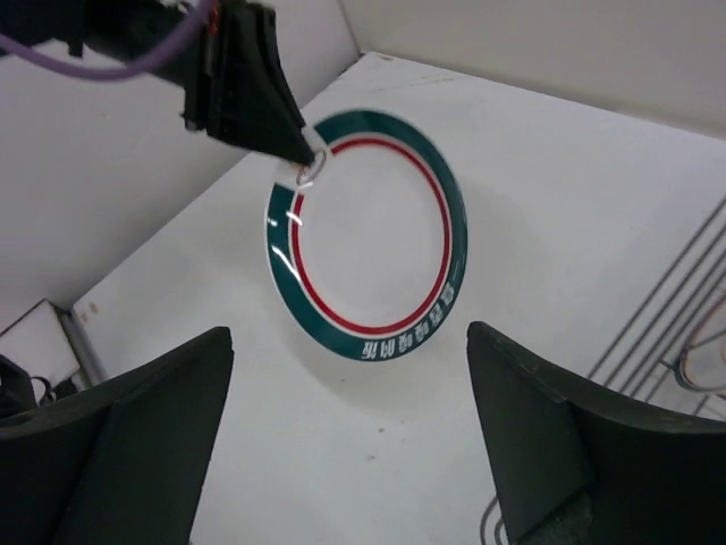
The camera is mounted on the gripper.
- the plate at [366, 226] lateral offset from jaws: Right: 8 mm
